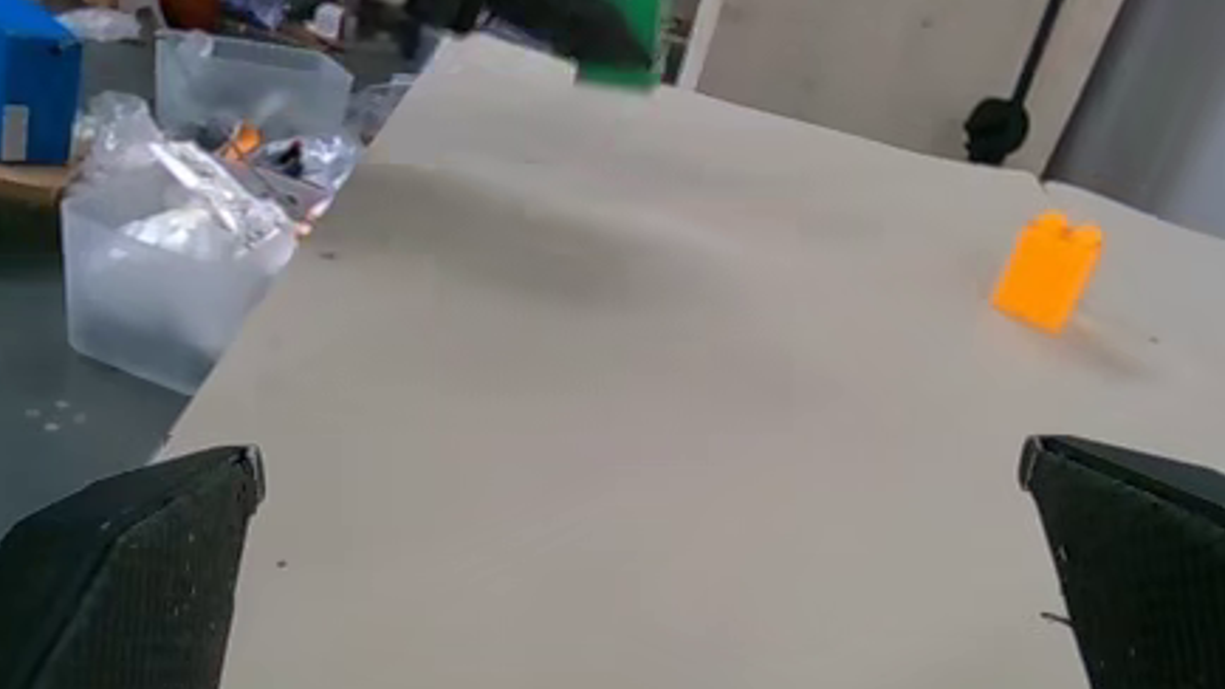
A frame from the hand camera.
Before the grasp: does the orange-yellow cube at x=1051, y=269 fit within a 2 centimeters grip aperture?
no
